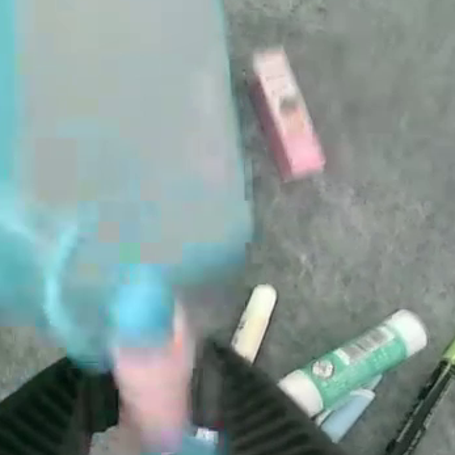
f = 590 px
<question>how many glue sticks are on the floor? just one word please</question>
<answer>one</answer>
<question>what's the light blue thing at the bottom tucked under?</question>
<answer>the glue stick</answer>
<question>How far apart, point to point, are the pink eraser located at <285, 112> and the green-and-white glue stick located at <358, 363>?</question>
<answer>Approximately 120 mm.</answer>
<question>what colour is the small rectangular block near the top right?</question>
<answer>it's pink, with a paler part towards the top.</answer>
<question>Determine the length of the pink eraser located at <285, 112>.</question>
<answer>My estimate is 62 mm.</answer>
